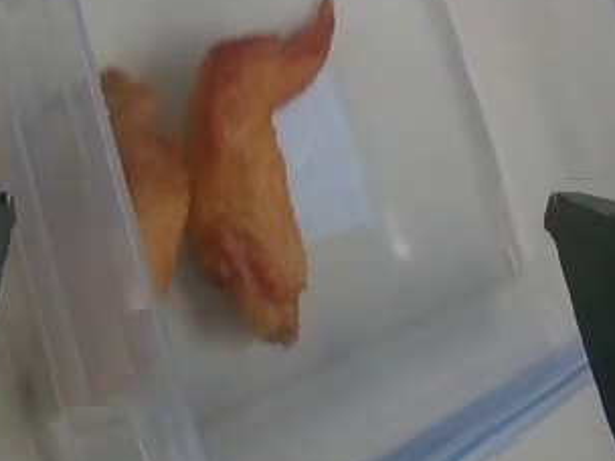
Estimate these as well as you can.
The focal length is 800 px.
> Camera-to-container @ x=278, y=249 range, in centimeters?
approximately 17.6 centimetres
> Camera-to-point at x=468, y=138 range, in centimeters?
approximately 25.6 centimetres
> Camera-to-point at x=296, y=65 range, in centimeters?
approximately 19.1 centimetres
